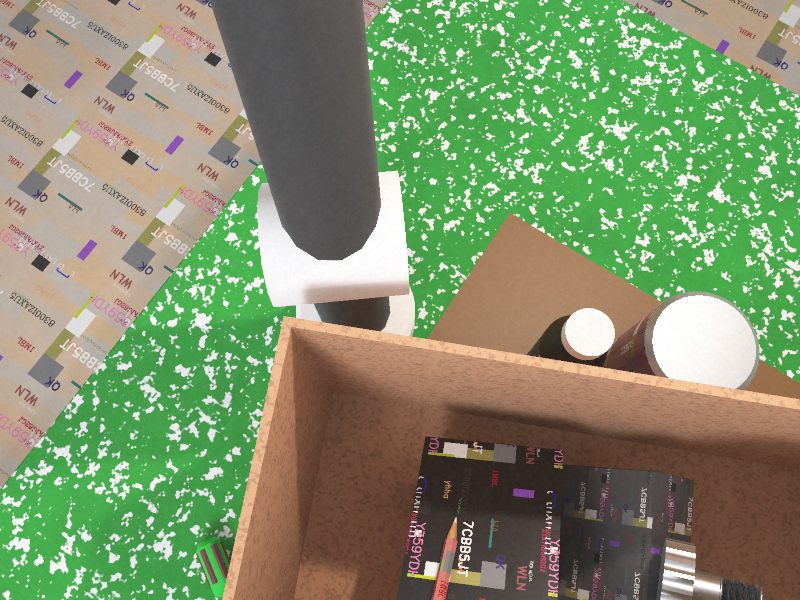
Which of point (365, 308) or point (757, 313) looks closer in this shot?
point (365, 308)

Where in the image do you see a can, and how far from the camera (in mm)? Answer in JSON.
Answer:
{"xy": [691, 342], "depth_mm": 476}

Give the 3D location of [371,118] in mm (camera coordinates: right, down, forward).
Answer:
(-12, -79, 320)

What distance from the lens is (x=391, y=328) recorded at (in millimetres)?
558

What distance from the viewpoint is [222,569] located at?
1.736ft

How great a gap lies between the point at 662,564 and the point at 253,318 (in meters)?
0.35

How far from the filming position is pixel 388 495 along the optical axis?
21.87 inches

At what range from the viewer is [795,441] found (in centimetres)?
44.2

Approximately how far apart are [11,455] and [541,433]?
99.3cm

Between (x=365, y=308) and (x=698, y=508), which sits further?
(x=698, y=508)

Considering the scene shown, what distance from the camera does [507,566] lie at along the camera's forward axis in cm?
43.6

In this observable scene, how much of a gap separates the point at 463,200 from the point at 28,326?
95.2 cm

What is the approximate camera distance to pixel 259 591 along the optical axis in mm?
396

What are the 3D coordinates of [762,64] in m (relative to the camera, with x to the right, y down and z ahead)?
(0.681, -0.442, 1.389)

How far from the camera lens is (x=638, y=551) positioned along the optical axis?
0.46 m

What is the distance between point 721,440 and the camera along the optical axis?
1.593ft

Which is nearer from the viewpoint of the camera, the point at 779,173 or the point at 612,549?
the point at 612,549

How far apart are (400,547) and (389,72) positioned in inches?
15.78
